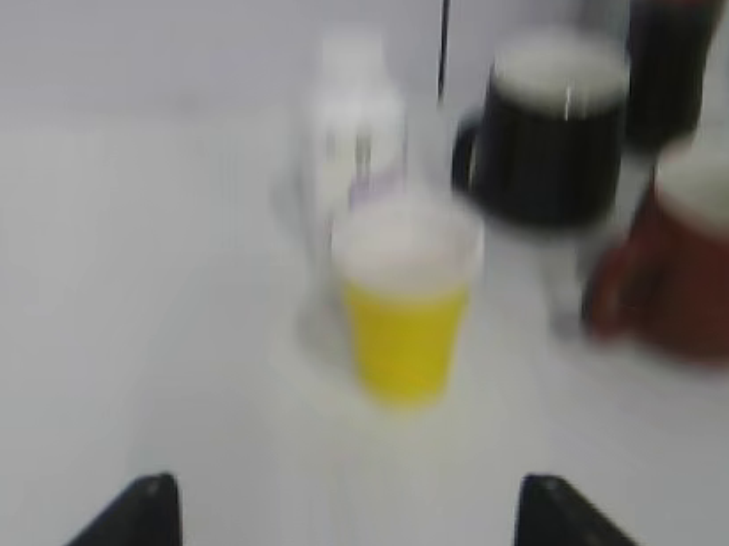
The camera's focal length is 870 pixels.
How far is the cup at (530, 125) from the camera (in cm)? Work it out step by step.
True span: about 8.6 cm
Edge pixels: (478, 118), (623, 139)
Span in the image = sqrt((623 - 478)^2 + (139 - 118)^2) = 147 px
Depth = focal length * true span / span in the image = 870 * 8.6 / 147 = 50.9 cm
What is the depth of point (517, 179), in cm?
52.6
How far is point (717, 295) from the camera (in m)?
0.425
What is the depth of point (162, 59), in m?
0.645
